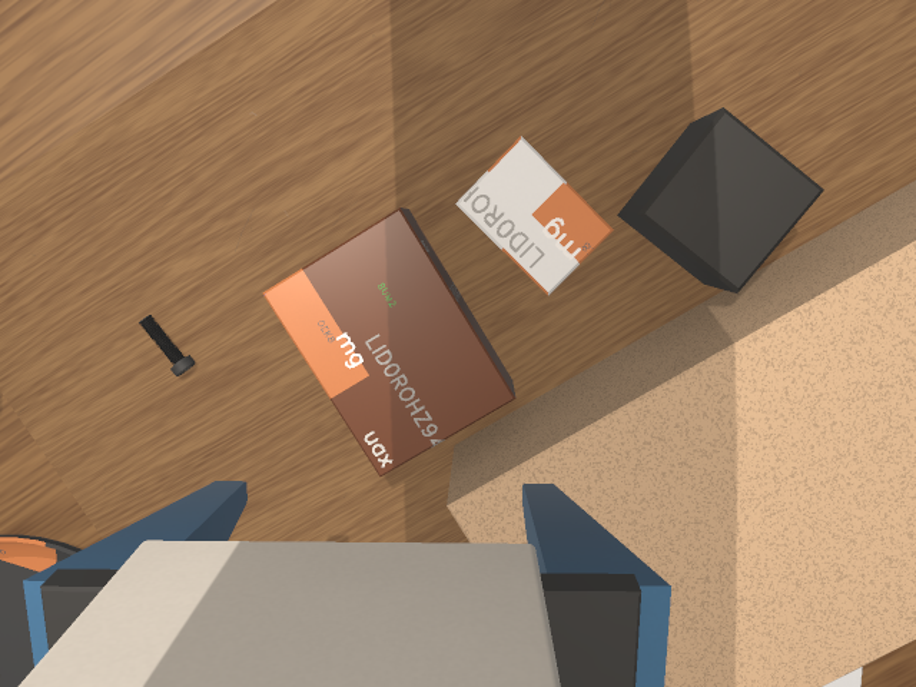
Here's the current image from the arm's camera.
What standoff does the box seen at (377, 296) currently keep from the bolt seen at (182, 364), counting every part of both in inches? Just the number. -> 2
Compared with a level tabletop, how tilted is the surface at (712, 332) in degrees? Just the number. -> 90
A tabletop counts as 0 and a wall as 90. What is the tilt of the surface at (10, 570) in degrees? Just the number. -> 0
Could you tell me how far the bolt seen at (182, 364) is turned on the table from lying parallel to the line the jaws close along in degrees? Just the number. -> 53
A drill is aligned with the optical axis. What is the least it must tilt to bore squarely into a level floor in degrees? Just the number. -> 9
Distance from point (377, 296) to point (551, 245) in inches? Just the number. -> 3
